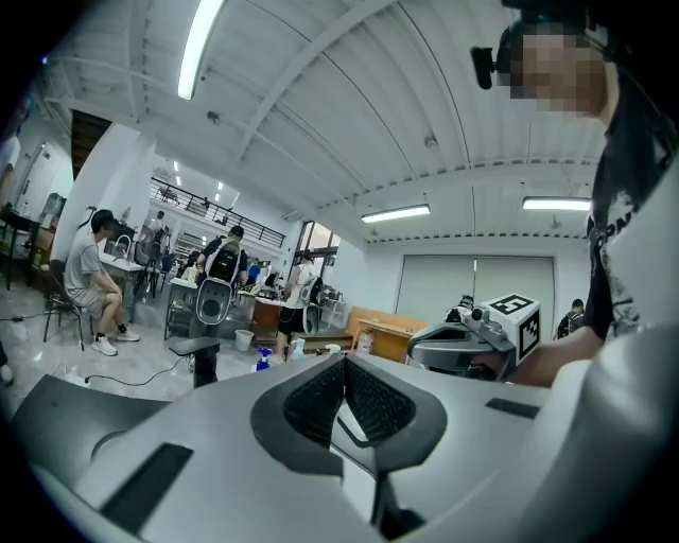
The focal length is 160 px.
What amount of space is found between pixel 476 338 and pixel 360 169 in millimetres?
2430

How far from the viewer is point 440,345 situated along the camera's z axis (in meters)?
0.163

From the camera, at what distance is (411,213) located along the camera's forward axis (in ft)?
7.286

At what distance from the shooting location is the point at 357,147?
5.475 ft

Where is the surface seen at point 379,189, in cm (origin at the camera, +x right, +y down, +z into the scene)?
(59.2, -135.8, 234.7)

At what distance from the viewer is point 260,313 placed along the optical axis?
92.51 inches

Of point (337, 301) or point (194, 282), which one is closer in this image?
point (194, 282)

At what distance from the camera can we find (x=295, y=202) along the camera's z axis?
2947 mm

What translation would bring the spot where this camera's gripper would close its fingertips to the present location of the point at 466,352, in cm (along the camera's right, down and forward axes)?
(13.2, 3.5, 3.4)

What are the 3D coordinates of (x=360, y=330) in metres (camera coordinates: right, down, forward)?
(0.403, 1.255, 3.458)

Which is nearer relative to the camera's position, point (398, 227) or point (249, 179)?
point (249, 179)

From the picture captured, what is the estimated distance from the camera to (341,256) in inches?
211.85

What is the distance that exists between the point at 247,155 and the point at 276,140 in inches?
25.87

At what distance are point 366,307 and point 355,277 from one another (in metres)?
0.970

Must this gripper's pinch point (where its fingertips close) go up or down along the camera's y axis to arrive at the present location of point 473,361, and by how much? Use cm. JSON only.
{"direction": "down", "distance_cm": 4.6}

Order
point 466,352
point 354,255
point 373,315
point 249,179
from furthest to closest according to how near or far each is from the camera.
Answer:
point 354,255 → point 373,315 → point 249,179 → point 466,352

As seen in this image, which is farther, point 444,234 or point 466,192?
point 444,234

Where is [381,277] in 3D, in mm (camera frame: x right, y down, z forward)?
(1055, 82, 4232)

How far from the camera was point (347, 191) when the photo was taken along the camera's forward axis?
2.586 meters

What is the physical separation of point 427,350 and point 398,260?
4.098 metres

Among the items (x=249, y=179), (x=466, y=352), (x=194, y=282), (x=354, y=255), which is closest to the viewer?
(x=466, y=352)

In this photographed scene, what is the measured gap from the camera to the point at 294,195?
289.3cm

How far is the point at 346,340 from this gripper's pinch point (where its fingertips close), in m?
3.838

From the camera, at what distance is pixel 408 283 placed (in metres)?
3.776

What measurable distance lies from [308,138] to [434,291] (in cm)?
367.4

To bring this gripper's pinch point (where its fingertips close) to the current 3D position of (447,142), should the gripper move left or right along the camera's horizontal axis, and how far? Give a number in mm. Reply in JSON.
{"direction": "right", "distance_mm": 1113}

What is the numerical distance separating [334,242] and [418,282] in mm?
3519
